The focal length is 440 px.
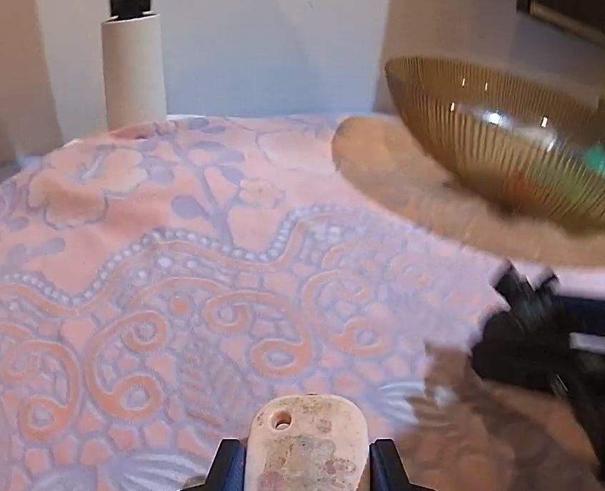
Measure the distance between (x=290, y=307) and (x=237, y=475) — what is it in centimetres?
9.9

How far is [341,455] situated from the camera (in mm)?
103

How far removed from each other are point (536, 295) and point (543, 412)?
50 mm

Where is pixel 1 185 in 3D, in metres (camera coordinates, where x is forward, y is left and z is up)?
(0.262, 0.214, 0.055)

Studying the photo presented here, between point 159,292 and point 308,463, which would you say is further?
point 159,292

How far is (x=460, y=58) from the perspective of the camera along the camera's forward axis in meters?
0.472

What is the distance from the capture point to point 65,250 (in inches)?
8.73

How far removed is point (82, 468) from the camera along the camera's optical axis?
121mm

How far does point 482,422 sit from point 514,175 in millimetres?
147

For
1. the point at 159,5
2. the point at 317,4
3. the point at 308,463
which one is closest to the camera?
the point at 308,463

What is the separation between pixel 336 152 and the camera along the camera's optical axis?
336mm

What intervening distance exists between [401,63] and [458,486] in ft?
1.074

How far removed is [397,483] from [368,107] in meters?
0.444

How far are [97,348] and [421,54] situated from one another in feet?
1.468

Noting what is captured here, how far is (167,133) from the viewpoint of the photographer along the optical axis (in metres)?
0.314

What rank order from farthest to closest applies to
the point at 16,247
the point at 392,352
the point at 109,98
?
the point at 109,98 → the point at 16,247 → the point at 392,352

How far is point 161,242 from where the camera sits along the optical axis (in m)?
0.227

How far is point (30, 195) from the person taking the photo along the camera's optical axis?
25.4 centimetres

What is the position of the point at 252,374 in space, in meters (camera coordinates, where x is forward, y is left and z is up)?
(0.161, 0.019, -0.049)

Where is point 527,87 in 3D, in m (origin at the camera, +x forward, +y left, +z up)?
(0.405, -0.233, 0.180)

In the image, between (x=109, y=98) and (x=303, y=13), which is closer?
(x=109, y=98)

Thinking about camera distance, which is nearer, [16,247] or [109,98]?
[16,247]

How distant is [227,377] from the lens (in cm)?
15.9
